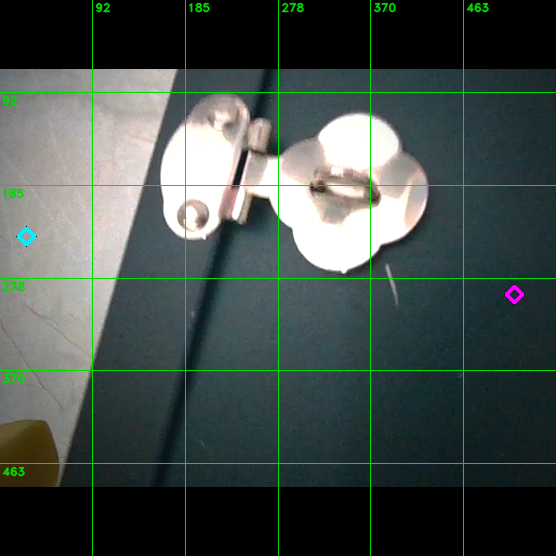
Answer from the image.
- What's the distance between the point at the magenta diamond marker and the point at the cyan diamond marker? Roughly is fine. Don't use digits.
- twenty-four centimetres
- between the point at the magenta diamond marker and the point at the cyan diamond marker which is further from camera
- the point at the cyan diamond marker
